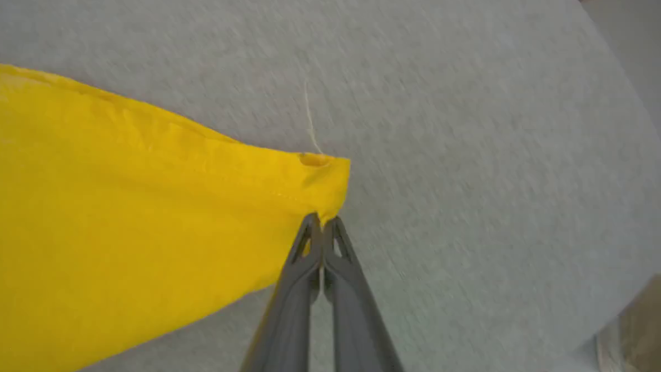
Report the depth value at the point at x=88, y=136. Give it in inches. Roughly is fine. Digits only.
5
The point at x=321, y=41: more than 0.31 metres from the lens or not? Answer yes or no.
no
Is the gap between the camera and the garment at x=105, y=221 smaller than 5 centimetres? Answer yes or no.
no
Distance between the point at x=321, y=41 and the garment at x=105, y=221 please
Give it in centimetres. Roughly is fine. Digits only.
13
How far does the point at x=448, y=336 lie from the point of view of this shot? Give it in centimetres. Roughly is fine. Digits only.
14
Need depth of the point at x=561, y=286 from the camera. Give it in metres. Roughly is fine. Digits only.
0.15
